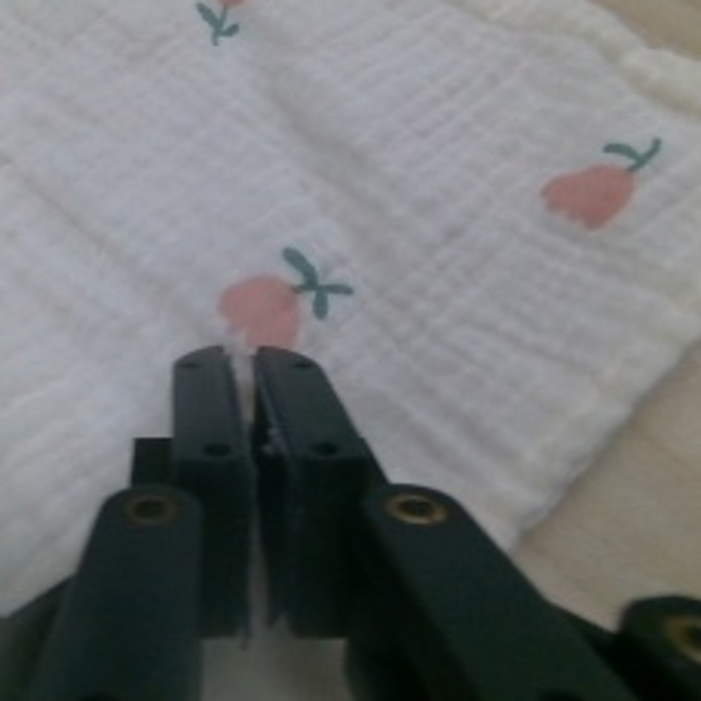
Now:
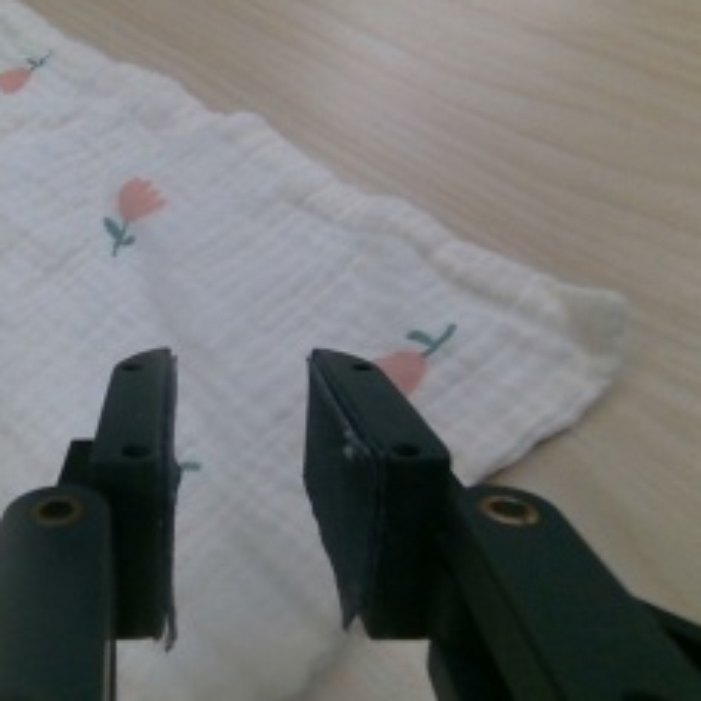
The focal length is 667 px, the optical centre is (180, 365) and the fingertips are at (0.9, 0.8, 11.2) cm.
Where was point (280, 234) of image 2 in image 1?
[425, 28]
